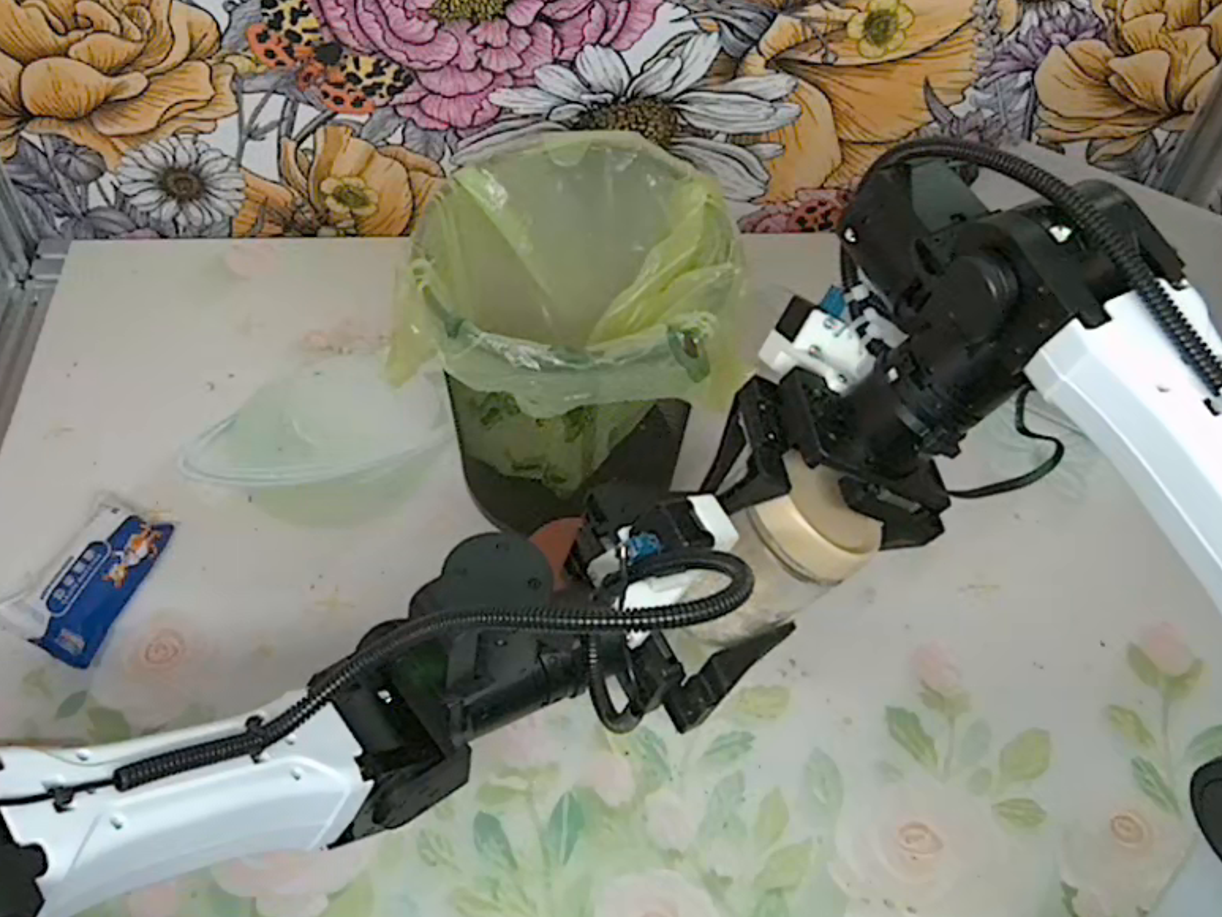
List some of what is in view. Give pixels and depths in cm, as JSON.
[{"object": "green plastic bin liner", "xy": [555, 272], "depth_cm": 93.4}, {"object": "blue snack packet", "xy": [78, 598], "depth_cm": 94.8}]
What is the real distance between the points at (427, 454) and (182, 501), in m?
0.217
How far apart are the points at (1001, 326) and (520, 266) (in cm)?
46.6
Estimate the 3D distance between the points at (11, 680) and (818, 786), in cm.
62.1
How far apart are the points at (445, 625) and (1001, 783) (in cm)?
52.7
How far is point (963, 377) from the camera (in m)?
0.599
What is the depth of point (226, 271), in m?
1.229
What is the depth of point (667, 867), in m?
0.847
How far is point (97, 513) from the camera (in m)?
1.001
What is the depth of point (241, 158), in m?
1.199
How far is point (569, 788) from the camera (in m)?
0.882
